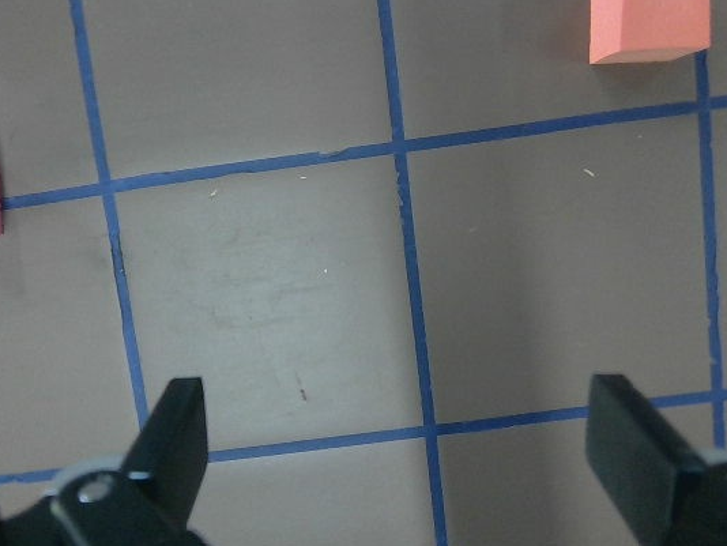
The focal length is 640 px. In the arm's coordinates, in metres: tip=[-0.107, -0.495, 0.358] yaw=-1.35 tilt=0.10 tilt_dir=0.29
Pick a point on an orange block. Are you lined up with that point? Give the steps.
Orange block: at (648, 7)
Going straight down, the gripper lands at: (377, 235)
Offset right in the picture ≈ 0.184 m
Offset up in the picture ≈ 0.161 m
Picture right, in the arm's axes = (cos(yaw), sin(yaw)) = (cos(-1.35), sin(-1.35)) = (0.219, -0.976)
Picture up, in the arm's axes = (-sin(yaw), cos(yaw)) = (0.976, 0.219)
Move = offset right * picture right + offset up * picture up = 0.184 * (0.219, -0.976) + 0.161 * (0.976, 0.219) = (0.197, -0.144) m
New position = tip + move = (-0.107, -0.495) + (0.197, -0.144) = (0.090, -0.639) m
Distance to move = sqrt(0.197^2 + (-0.144)^2) = 0.244 m
Lined up (within 0.02 m)? 0.244 >= 0.02, so no
